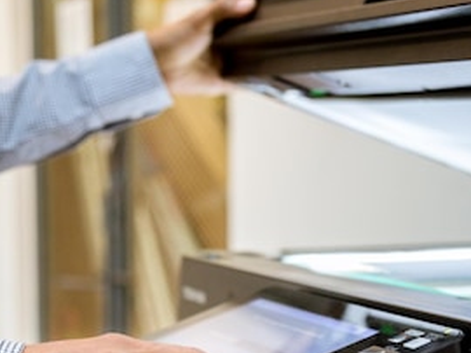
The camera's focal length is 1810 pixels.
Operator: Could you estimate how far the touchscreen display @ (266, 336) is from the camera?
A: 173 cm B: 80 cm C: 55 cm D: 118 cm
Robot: D: 118 cm
